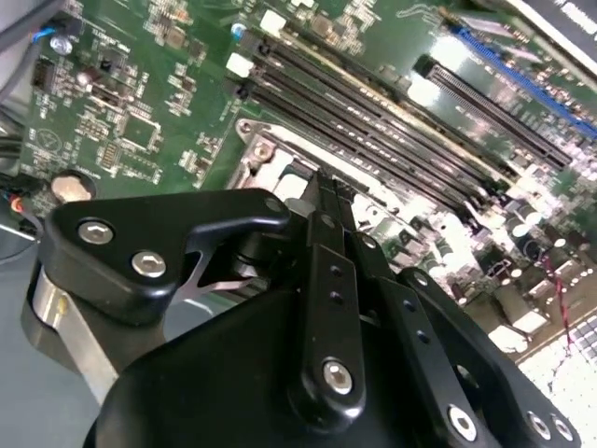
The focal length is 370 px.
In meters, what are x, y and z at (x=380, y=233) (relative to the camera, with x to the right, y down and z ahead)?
(0.049, 0.007, 0.217)

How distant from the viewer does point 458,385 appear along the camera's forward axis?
7.3 cm

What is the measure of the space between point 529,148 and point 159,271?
18.0cm

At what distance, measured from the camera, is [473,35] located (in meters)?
0.148

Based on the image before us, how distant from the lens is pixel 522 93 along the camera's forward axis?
172 mm

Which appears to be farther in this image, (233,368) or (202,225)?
(202,225)

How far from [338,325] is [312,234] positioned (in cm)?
4.2

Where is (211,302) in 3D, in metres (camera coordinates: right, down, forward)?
(-0.057, 0.053, 0.245)

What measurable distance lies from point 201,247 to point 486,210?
0.157 m

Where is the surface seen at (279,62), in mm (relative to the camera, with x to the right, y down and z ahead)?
(-8, -70, 161)

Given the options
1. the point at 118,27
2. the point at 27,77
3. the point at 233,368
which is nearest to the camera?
the point at 233,368

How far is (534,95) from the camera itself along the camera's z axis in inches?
6.64

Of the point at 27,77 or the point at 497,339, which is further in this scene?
the point at 497,339

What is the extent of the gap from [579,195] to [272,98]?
0.577 feet

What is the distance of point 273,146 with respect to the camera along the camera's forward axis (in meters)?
0.183

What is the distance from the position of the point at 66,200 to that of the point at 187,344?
17.7 centimetres

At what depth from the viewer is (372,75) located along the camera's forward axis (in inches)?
6.61

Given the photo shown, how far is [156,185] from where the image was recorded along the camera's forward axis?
202 millimetres

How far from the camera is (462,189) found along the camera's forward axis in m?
0.197

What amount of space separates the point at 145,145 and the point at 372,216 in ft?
0.414

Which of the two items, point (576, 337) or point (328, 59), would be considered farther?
point (576, 337)

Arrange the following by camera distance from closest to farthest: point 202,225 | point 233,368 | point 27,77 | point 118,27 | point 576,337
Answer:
point 233,368 < point 202,225 < point 118,27 < point 27,77 < point 576,337

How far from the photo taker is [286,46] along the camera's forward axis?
0.515 feet
